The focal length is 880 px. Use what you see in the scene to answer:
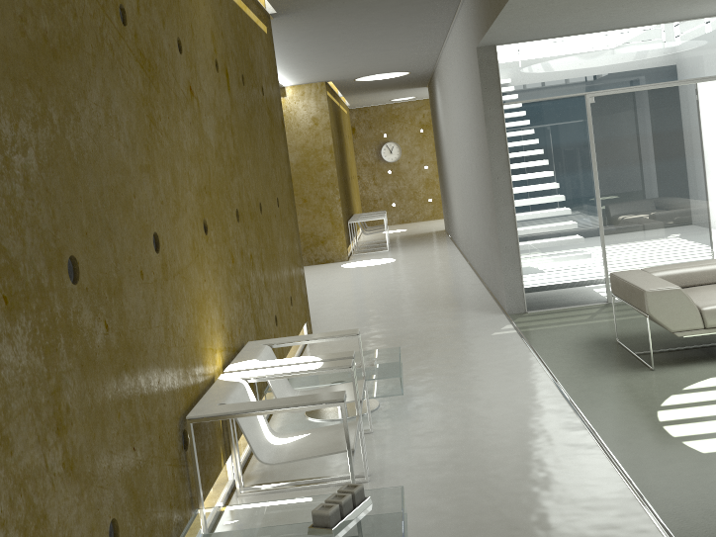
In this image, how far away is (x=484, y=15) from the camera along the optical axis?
7.64 meters

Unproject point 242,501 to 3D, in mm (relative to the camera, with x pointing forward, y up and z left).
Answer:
(4683, -1228, 607)

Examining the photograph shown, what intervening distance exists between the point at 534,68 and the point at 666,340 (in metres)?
3.11

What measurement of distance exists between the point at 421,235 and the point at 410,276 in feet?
22.0

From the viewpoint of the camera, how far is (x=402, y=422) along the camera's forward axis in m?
5.71

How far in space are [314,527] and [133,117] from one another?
1.86m

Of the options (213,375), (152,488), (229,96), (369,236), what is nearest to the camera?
(152,488)

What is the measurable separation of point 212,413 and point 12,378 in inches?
63.3

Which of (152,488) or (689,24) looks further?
(689,24)

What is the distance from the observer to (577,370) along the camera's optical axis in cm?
643

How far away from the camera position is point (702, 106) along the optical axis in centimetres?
855

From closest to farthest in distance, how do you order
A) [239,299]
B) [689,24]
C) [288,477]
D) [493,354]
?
1. [288,477]
2. [239,299]
3. [493,354]
4. [689,24]

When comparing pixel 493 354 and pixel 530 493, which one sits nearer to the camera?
pixel 530 493

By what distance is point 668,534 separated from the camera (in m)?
3.66

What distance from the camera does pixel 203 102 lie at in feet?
17.1

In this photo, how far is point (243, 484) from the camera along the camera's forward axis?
192 inches

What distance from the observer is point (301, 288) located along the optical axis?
8.77 m

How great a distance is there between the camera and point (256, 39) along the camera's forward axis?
25.4 ft

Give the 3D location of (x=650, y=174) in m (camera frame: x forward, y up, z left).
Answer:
(8.65, 0.93, -2.90)

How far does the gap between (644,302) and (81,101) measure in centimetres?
430

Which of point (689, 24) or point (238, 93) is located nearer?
point (238, 93)

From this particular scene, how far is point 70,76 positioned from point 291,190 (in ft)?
19.3

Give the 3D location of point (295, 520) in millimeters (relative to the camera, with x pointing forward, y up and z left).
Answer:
(3555, -1007, 251)
